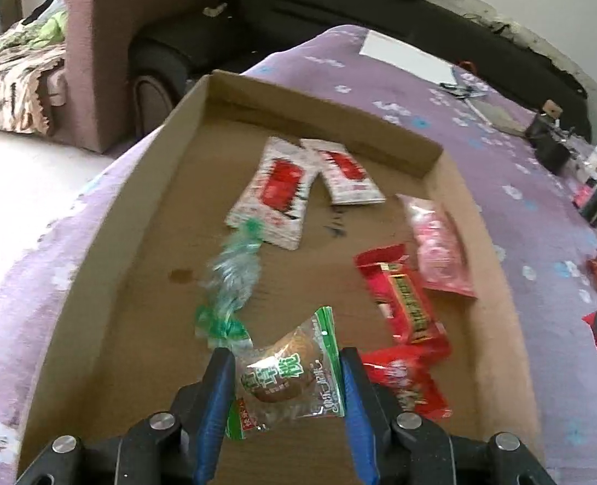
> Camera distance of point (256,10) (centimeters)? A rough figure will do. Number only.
129
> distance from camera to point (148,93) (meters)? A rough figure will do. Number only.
1.16
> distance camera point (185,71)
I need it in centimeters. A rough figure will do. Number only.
106
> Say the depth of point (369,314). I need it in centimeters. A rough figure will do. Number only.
17
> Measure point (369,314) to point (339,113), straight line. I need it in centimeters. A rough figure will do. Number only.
16
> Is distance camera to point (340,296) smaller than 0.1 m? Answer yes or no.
No
